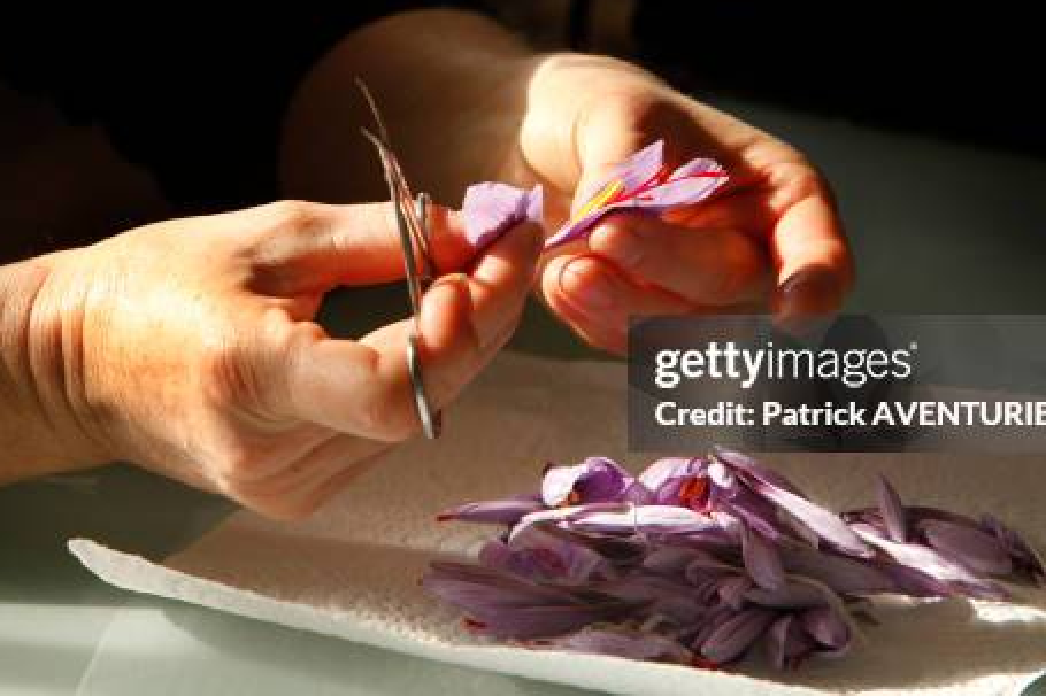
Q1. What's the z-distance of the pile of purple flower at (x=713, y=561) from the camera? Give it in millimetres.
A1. It's 817 millimetres away.

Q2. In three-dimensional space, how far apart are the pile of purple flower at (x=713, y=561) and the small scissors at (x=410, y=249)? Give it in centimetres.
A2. Approximately 12.6 centimetres.

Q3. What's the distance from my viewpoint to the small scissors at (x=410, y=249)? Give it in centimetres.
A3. Close to 80.5 centimetres.

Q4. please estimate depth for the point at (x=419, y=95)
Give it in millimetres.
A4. The point at (x=419, y=95) sits about 1095 millimetres away.

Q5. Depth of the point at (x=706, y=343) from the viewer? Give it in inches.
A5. About 35.3 inches from the camera.

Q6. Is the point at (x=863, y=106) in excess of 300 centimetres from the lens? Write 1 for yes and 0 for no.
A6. 0

